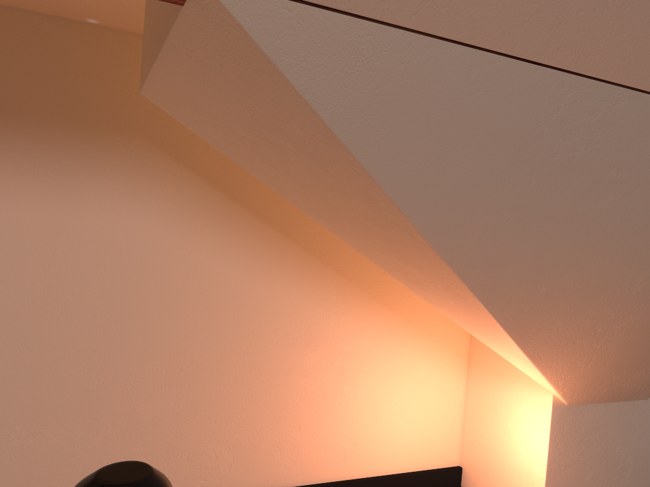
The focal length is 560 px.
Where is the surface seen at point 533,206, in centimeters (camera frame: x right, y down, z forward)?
(54, -15, 145)

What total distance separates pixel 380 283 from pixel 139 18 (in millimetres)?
1450

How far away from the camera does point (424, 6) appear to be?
3.29ft

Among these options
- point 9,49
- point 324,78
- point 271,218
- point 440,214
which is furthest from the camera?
point 271,218

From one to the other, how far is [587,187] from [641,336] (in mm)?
968

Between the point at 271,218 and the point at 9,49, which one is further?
the point at 271,218

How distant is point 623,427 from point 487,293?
1.40 m

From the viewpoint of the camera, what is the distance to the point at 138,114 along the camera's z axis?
2123 millimetres

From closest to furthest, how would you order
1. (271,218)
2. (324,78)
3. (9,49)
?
(324,78) < (9,49) < (271,218)

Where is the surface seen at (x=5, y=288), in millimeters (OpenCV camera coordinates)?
(-1115, 78, 1962)

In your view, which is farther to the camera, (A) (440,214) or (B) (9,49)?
(B) (9,49)

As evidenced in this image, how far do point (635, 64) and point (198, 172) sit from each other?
1542 mm

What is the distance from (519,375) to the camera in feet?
8.26

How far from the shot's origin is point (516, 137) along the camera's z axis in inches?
50.5

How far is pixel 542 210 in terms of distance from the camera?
1.47 metres

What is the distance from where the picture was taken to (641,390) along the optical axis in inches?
98.2

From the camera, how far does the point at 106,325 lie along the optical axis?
83.1 inches

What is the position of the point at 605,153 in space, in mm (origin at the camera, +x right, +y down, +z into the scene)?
(697, -281, 1400)

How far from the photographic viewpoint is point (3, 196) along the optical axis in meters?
1.95

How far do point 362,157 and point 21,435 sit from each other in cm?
167

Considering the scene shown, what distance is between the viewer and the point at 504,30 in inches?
42.5

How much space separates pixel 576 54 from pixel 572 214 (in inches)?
19.2
